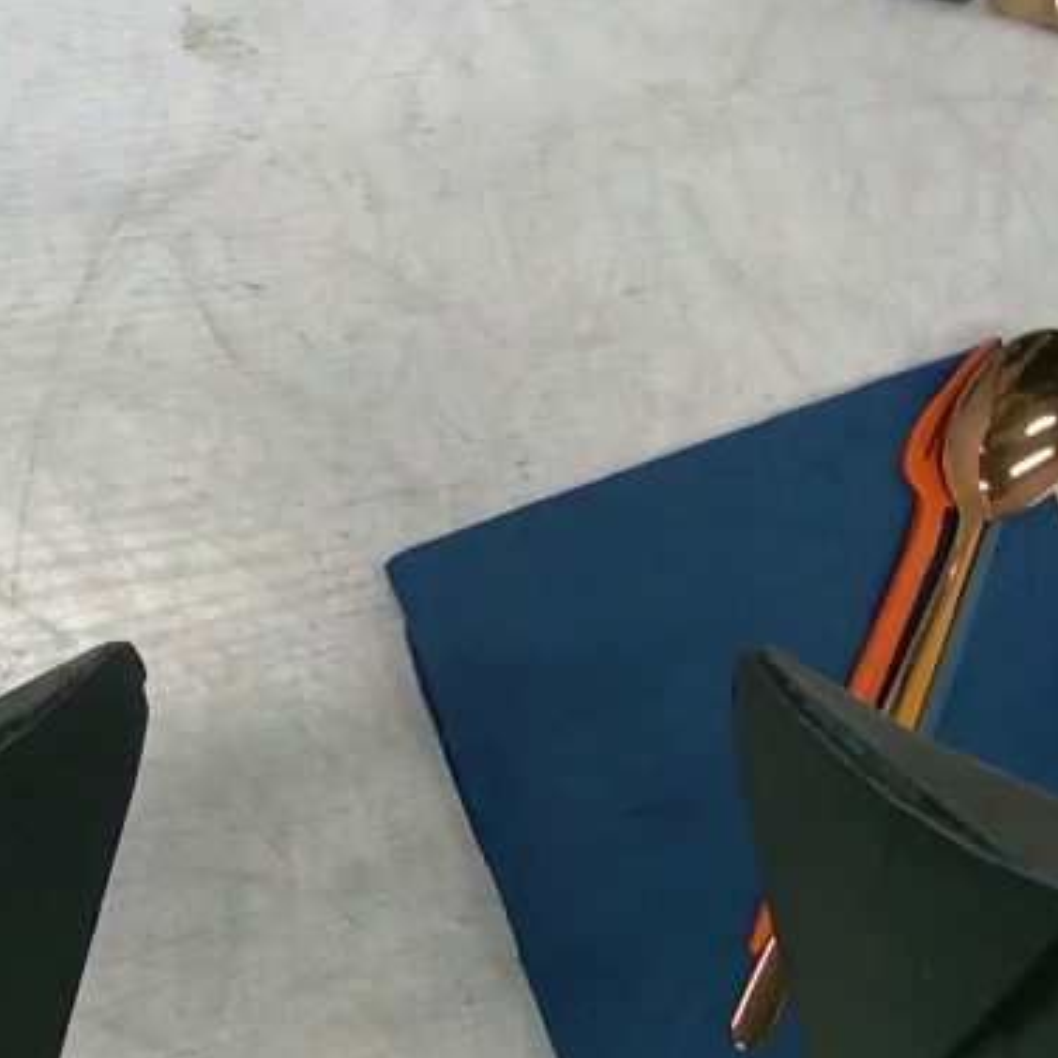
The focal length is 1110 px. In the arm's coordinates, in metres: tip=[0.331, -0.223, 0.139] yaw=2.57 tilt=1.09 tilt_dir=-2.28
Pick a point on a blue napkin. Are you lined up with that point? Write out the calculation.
Blue napkin: at (581, 626)
Where the gripper would land if lowered vertically: (329, 701)
Error right in the picture ≈ 0.063 m
Error up in the picture ≈ 0.020 m
Picture right, in the arm's axes = (cos(yaw), sin(yaw)) = (cos(2.57), sin(2.57)) = (-0.841, 0.541)
Picture up, in the arm's axes = (-sin(yaw), cos(yaw)) = (-0.541, -0.841)
Move = error right × picture right + error up × picture up = 0.063 × (-0.841, 0.541) + 0.020 × (-0.541, -0.841) = (-0.064, 0.017) m
New position = tip + move = (0.331, -0.223) + (-0.064, 0.017) = (0.267, -0.206) m
Distance to move = √((-0.064)² + 0.017²) = 0.066 m
Lined up (within 0.02 m)? 0.066 ≥ 0.02, so no
